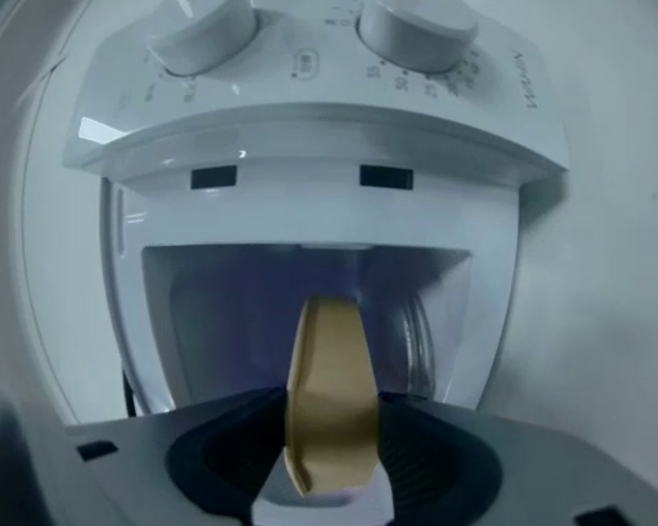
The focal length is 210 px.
**How far is the surface at <488, 232> to the surface at <169, 404>?**
Roughly 22.7 cm

**Is the distance from the camera to the surface at <311, 458> greater than the distance to the surface at <169, 404>?**
No

**Depth estimate for the surface at <158, 161>, please.**
Roughly 7.8 cm

**the surface at <322, 429> or the surface at <169, 353> nearer to camera**
The surface at <322, 429>

